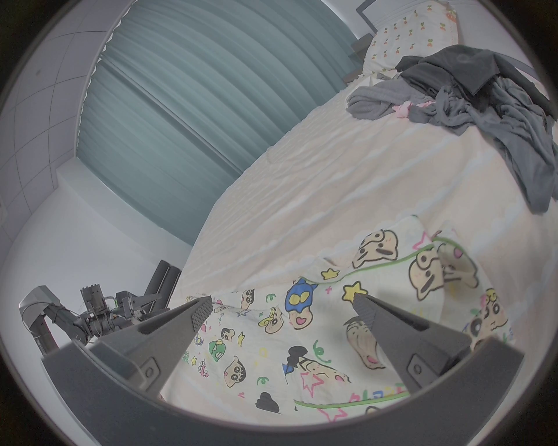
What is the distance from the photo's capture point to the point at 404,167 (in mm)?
175

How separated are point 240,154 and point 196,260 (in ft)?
3.621

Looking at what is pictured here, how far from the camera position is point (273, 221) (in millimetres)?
364

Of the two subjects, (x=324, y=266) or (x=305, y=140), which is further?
(x=305, y=140)

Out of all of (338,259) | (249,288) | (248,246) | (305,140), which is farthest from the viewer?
(305,140)

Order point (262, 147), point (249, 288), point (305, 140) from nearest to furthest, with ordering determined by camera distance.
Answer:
1. point (249, 288)
2. point (305, 140)
3. point (262, 147)

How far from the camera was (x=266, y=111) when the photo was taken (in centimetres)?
111.8

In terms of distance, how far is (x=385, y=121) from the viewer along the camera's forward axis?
0.266 m

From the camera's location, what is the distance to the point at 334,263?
0.598 feet

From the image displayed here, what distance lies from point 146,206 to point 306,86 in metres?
2.486

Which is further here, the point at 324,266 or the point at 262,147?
the point at 262,147

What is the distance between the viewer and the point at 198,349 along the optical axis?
0.243 metres

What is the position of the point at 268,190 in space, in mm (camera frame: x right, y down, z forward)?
(-36, -115, 516)

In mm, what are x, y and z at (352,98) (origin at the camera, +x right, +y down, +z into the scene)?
(217, -369, 336)

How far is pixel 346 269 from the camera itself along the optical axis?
0.486 feet

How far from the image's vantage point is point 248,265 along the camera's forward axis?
0.326 m

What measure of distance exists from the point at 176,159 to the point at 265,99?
3.653ft

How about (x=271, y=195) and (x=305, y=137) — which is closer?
(x=271, y=195)

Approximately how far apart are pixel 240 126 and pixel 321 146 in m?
1.114

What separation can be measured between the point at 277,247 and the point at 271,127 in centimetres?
130.1

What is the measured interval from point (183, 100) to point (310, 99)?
1143 mm

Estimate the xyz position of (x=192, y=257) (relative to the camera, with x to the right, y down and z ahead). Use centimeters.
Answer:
(-53.5, 20.5, 83.8)

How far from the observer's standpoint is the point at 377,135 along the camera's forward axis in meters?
0.262
